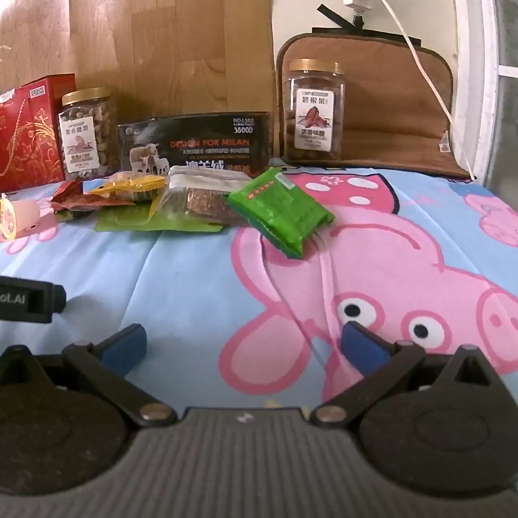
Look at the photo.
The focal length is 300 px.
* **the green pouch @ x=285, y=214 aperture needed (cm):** 6
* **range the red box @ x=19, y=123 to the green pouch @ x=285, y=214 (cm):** 50
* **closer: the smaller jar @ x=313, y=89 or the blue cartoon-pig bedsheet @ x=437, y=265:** blue cartoon-pig bedsheet
